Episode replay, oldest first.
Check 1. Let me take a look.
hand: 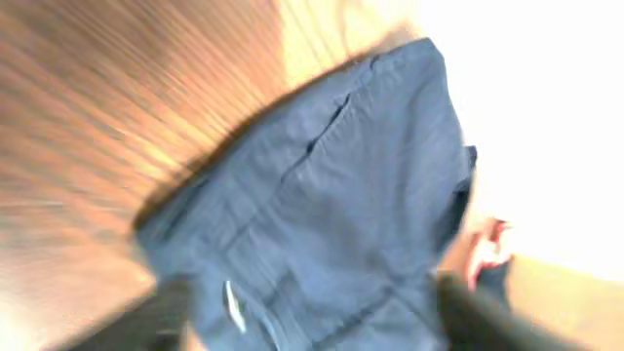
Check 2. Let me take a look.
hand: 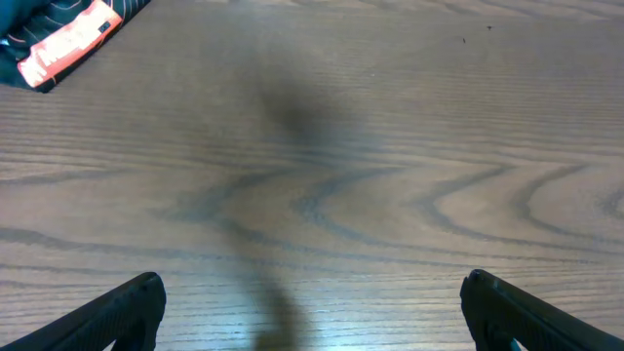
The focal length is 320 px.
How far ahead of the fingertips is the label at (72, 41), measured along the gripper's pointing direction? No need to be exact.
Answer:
The axial distance from the jaws to the label at (72, 41) is 235 mm.
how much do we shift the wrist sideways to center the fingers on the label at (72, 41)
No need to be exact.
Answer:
Seen from the wrist camera, the label at (72, 41) is offset from the fingertips by 218 mm left.
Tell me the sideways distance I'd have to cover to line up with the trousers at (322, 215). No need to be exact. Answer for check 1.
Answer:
The side-to-side move that centers the gripper on the trousers at (322, 215) is 7 mm right.
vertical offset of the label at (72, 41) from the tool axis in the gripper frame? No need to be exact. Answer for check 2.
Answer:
In the gripper's own frame, the label at (72, 41)'s up/down displacement from the approach line is 57 mm up.
